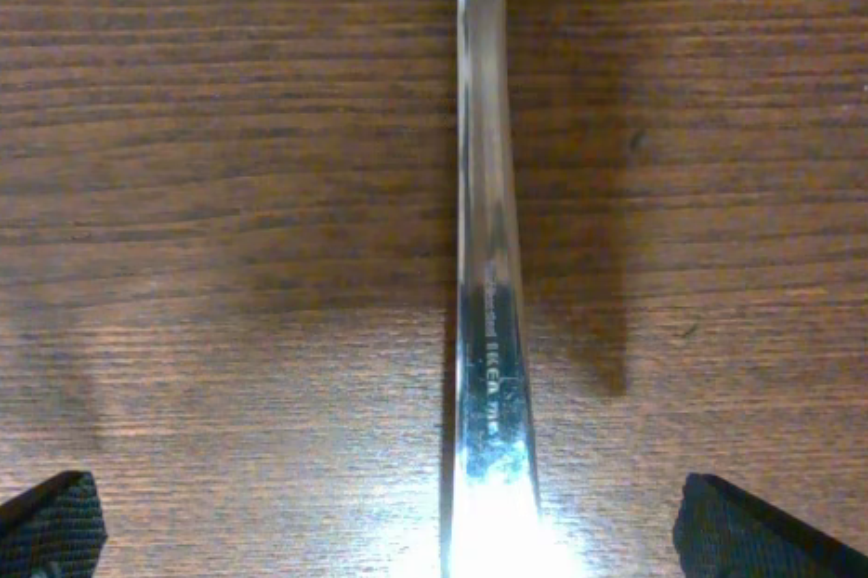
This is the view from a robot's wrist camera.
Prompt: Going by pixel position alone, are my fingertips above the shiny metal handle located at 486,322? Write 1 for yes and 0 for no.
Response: 0.

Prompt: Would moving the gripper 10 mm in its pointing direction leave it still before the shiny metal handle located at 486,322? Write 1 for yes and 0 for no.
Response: 1

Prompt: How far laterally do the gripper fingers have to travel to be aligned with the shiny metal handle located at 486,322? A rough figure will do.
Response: Just about 2 cm to the right.

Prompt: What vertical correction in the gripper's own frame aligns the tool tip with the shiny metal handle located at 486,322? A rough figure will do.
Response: It's 2 cm up.

